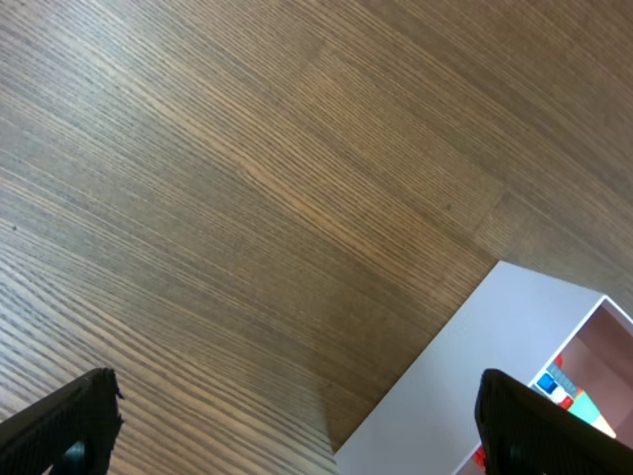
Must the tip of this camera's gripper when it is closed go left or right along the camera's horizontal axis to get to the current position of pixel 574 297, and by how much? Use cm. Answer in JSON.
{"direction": "right", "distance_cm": 14.7}

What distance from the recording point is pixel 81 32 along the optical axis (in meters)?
0.243

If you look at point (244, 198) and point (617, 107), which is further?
point (617, 107)

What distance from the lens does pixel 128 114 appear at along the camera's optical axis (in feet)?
0.834

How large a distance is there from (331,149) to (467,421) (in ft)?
0.596

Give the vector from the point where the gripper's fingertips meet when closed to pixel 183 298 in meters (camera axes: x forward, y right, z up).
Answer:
(0.182, -0.082, -0.006)

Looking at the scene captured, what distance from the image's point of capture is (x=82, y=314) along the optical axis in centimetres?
26.5

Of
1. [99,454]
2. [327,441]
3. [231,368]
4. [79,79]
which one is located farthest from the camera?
[327,441]

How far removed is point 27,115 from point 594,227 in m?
0.395

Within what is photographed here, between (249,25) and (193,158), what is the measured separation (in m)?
0.089

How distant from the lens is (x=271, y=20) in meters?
0.263

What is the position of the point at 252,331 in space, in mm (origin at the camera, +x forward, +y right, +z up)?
(289, -44, -64)

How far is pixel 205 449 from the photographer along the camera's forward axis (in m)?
0.295

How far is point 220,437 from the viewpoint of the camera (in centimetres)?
29.6

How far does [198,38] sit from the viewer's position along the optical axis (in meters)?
0.256

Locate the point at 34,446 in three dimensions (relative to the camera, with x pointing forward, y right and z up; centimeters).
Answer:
(6.5, -4.5, -3.3)

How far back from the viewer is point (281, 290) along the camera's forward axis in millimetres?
289

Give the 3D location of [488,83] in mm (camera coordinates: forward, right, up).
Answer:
(297, 118, 105)

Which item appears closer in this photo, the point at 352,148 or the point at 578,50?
the point at 352,148

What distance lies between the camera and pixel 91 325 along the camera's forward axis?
268mm

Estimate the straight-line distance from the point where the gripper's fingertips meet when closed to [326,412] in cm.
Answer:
23.3

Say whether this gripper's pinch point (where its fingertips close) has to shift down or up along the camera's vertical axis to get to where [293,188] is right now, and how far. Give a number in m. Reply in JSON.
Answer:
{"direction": "up", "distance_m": 0.066}

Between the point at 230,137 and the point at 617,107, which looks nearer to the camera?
the point at 230,137

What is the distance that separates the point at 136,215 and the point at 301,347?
0.460 feet

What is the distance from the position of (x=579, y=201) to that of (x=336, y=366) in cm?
21.7

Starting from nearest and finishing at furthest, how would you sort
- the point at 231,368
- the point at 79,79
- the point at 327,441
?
the point at 79,79, the point at 231,368, the point at 327,441
